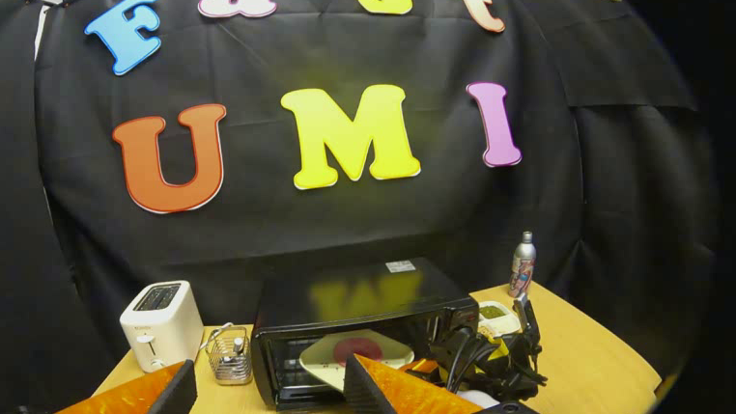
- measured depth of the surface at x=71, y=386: 363 millimeters
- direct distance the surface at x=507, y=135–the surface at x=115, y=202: 1089 millimeters
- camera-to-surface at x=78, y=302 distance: 471 millimeters
